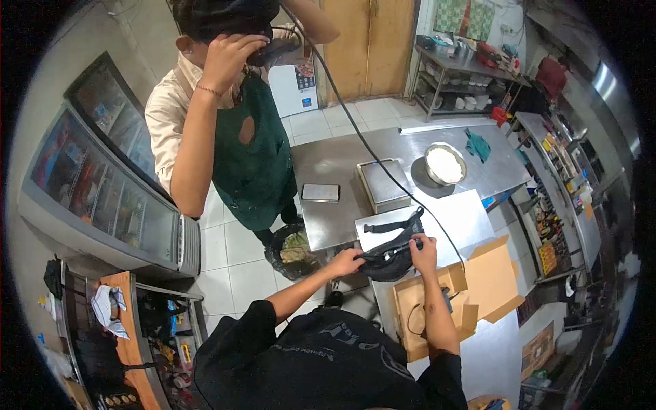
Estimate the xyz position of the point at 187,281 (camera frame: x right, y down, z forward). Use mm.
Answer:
(-1163, 632, 1382)

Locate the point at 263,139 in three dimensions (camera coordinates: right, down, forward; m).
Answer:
(-0.214, -0.226, 0.663)

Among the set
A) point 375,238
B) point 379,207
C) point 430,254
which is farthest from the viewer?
point 379,207

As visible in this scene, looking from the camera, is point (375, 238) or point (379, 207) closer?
point (375, 238)

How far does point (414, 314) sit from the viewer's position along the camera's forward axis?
60.4 centimetres

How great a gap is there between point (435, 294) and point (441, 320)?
0.08m

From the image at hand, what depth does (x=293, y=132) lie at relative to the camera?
216.6 cm

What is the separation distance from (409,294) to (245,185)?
2.352 ft

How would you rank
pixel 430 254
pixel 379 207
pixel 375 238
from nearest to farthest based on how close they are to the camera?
pixel 430 254 → pixel 375 238 → pixel 379 207

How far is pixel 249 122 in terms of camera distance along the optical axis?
0.57 m

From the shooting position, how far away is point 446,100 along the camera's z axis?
1869 mm

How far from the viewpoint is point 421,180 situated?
2.970 feet

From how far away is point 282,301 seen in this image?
1.582ft

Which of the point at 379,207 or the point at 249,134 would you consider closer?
the point at 249,134

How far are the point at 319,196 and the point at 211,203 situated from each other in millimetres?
1374

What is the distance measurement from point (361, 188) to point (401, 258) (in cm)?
36.8

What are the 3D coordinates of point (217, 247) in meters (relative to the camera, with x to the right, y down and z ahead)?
(-0.977, 0.365, 1.664)

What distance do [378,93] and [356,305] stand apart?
7.538ft

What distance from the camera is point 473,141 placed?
99.2 centimetres

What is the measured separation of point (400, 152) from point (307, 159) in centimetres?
48.4

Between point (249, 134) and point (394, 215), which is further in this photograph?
point (394, 215)

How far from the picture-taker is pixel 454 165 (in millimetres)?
879

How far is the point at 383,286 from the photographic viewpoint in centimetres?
64.9
